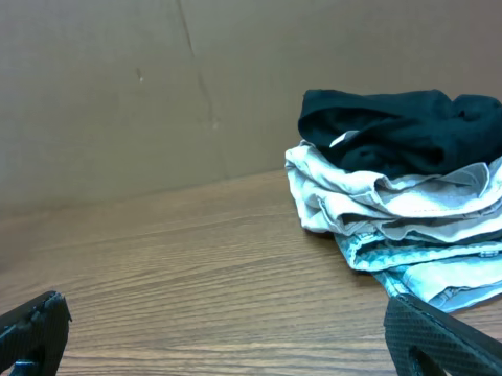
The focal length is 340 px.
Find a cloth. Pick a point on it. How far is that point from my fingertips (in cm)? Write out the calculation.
Where the fingertips would meet: pixel (225, 311), depth: about 9.5 cm
Cloth: pixel (453, 282), depth: about 27.6 cm
Ahead = object depth - fingertip depth = 27.6 - 9.5 = 18.1 cm
Right of the fingertips: about 18.7 cm
Down from the fingertips: about 4.4 cm
Total distance = sqrt(ahead^2 + right^2 + down^2) = sqrt(18.1^2 + 18.7^2 + 4.4^2) = 26.4 cm
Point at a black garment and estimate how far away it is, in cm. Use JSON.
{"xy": [428, 134], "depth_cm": 30.0}
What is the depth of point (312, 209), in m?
0.409
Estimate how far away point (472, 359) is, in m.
0.063
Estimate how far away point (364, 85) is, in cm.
54.4
